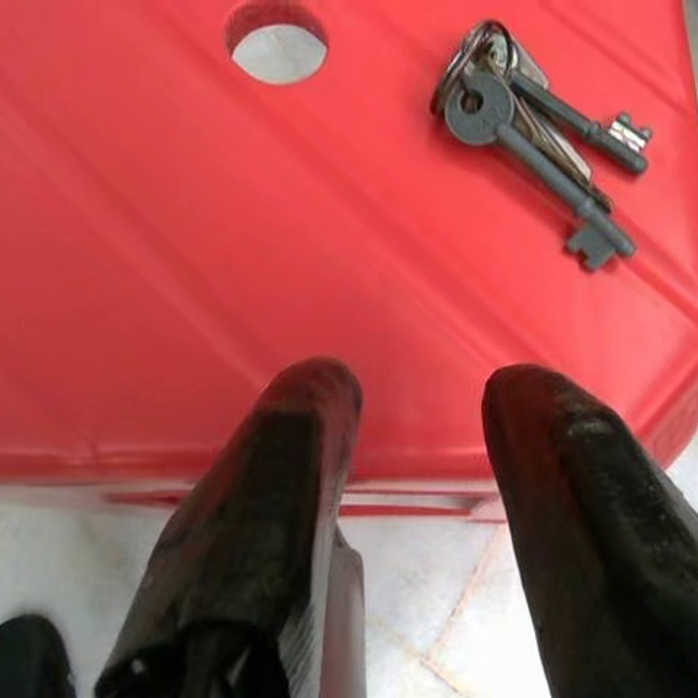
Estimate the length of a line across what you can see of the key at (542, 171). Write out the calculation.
True span ≈ 6.9 cm
Opposite edges: (456, 86), (627, 256)
Apparent span = √((627 − 456)² + (256 − 86)²) = 241 px
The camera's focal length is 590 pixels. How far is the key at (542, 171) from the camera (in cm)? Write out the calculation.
Depth = focal length × true span ÷ apparent span = 590 × 6.9 ÷ 241 = 16.9 cm
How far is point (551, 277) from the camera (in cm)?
16.8
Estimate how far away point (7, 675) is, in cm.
51.6
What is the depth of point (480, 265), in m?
0.169
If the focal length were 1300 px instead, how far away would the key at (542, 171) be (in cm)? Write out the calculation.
Depth = focal length × true span ÷ apparent span = 1300 × 6.9 ÷ 241 = 37.2 cm
